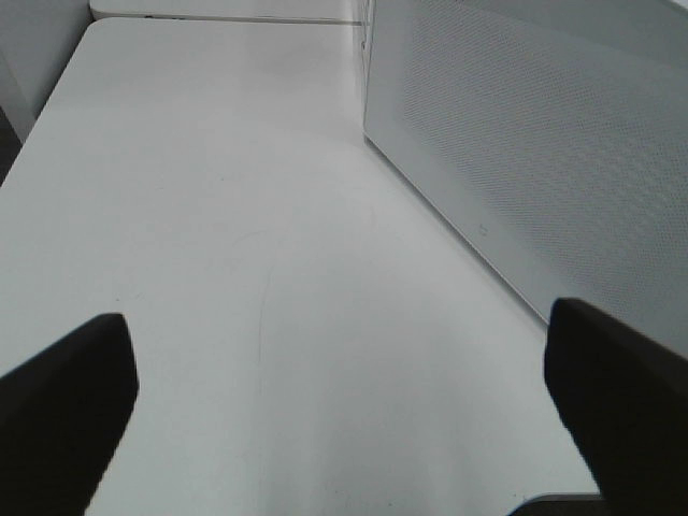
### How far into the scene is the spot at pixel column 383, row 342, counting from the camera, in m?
0.397 meters.

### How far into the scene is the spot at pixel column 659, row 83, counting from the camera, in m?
0.260 meters.

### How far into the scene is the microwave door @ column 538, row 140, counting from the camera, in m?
0.342 meters.

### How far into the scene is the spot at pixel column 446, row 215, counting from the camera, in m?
0.468 meters.

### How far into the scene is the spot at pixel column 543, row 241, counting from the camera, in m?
0.372 meters.

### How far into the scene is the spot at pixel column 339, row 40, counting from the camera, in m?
0.664 meters.

